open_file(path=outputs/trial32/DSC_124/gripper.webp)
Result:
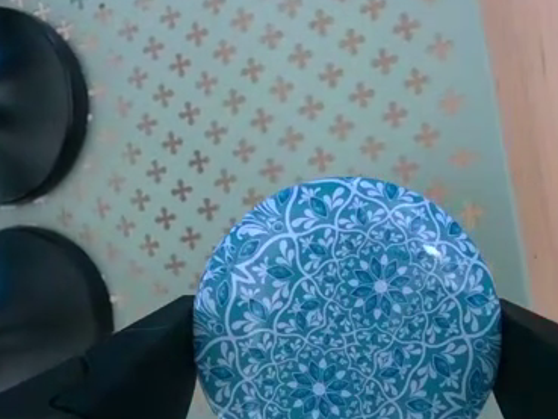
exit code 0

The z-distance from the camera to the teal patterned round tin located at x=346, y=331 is 9.4 cm.
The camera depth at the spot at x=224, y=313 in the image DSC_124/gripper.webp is 9.5 cm.
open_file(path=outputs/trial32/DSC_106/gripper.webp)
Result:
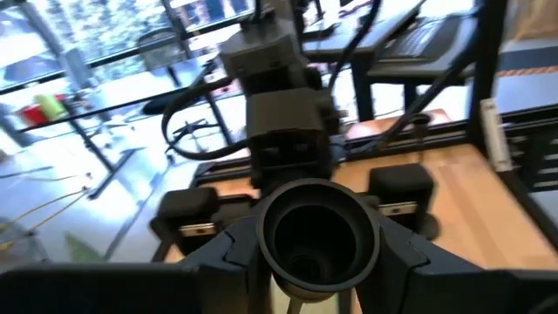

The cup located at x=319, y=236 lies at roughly 9.9 cm from the camera.
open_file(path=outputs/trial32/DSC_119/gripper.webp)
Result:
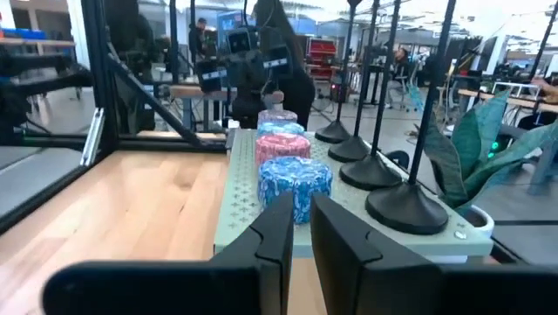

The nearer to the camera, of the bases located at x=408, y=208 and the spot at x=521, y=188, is the bases located at x=408, y=208.
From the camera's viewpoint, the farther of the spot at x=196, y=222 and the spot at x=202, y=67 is the spot at x=202, y=67.
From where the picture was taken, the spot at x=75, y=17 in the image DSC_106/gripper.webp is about 340.9 cm away.
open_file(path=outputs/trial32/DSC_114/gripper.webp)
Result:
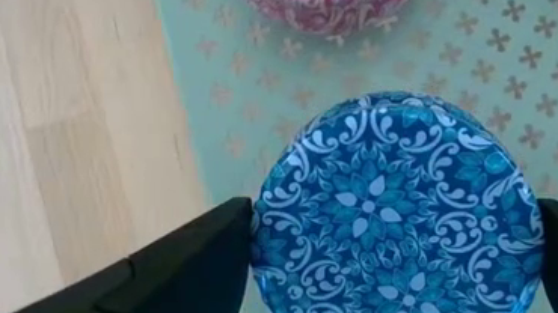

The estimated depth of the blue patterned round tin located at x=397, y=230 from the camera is 9.5 cm.
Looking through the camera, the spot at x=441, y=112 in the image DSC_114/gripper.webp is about 9.0 cm away.
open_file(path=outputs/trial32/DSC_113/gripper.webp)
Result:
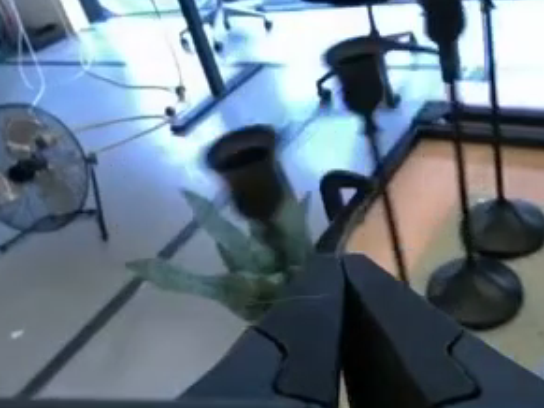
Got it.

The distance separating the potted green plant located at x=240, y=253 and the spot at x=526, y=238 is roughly 22.1 cm.
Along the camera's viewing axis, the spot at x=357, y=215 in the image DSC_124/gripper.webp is 9.6 cm out.
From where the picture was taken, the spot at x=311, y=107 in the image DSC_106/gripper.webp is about 18.3 cm away.
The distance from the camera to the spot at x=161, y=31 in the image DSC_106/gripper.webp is 281.8 cm.
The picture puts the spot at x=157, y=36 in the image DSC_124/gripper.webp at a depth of 16.7 cm.
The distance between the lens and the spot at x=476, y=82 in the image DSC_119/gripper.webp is 341.4 cm.
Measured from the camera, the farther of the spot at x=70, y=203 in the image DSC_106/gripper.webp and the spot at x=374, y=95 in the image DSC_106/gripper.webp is the spot at x=70, y=203 in the image DSC_106/gripper.webp.
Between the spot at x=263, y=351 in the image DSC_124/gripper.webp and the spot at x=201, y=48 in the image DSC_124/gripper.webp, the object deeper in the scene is the spot at x=201, y=48 in the image DSC_124/gripper.webp.
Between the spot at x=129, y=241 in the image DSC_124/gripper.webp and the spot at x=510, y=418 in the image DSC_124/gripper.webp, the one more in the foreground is the spot at x=510, y=418 in the image DSC_124/gripper.webp.
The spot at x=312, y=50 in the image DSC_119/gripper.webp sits 560.3 cm from the camera.
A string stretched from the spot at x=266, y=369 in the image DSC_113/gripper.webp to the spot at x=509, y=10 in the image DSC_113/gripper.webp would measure 365.8 cm.
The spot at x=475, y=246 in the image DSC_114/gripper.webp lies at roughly 9.2 cm from the camera.
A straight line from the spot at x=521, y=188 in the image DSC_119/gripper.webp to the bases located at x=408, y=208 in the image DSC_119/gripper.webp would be 342.4 cm long.
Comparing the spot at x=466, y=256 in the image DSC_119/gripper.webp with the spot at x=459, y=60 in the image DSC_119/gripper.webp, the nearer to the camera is the spot at x=466, y=256 in the image DSC_119/gripper.webp.
